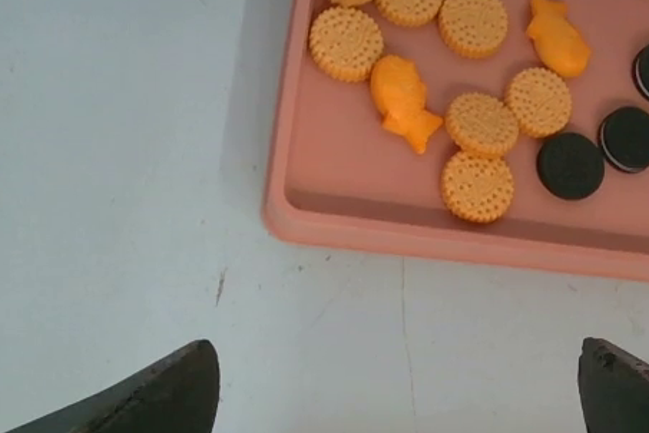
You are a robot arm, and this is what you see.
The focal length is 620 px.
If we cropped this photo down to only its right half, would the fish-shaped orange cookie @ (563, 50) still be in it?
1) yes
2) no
1
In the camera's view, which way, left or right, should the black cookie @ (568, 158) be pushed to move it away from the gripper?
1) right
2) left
1
